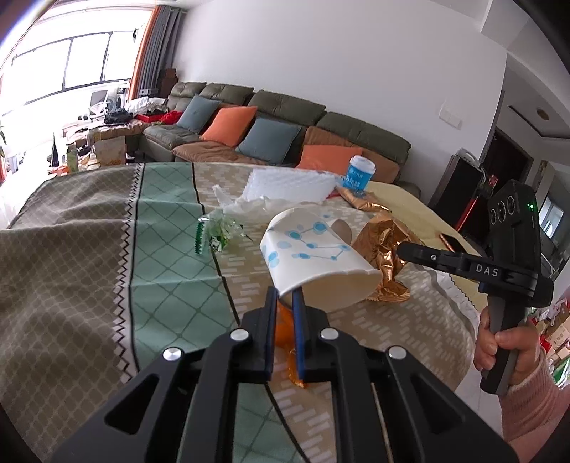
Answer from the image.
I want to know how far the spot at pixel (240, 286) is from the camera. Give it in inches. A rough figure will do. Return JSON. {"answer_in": 7}
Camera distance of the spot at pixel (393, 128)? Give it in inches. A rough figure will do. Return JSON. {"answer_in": 53}
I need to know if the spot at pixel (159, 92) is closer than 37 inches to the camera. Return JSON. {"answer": false}
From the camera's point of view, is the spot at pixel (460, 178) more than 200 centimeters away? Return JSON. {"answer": false}
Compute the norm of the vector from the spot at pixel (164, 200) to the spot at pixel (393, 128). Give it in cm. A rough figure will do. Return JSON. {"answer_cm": 163}
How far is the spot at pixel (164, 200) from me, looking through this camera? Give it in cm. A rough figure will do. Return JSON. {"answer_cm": 24}
